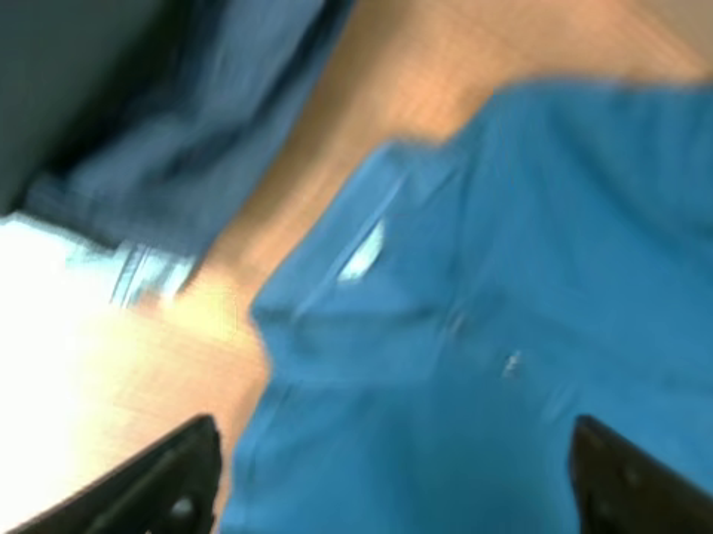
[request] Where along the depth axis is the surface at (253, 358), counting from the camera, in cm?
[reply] 34.1 cm.
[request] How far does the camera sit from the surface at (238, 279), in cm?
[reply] 33.6 cm.
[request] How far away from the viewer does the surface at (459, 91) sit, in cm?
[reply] 35.4 cm.
